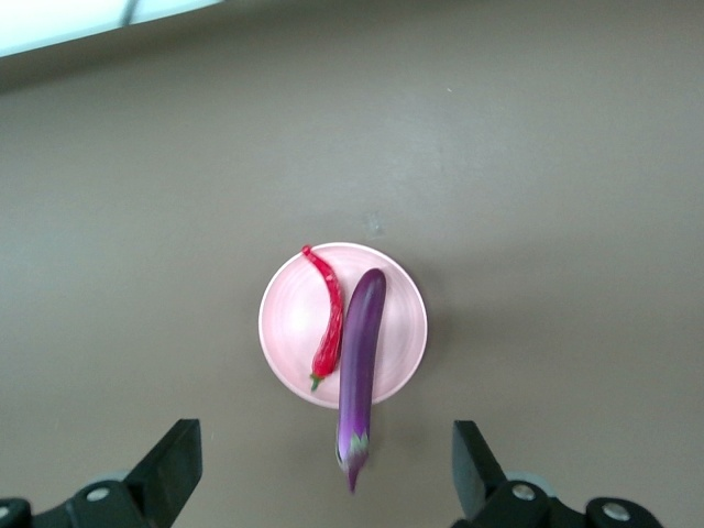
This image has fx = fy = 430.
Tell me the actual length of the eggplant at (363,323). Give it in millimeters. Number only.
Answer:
233
